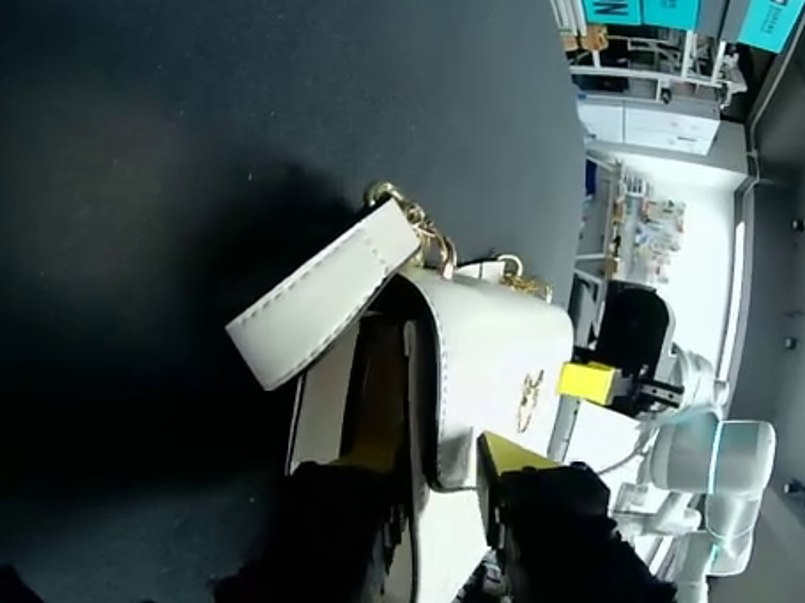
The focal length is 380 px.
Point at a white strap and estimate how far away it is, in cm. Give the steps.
Pixel: (321, 296)
Opposite edges: (304, 264), (350, 321)
Size in pixels = sqrt((350 - 304)^2 + (321 - 264)^2) = 73 px
Actual size ≈ 1.7 cm
Distance from the camera = focal length * actual size / size in pixels = 380 * 1.7 / 73 = 8.8 cm
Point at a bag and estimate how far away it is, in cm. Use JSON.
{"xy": [487, 361], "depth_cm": 13.0}
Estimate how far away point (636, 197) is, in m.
4.38
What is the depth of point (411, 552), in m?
0.10
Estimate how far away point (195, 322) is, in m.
0.08
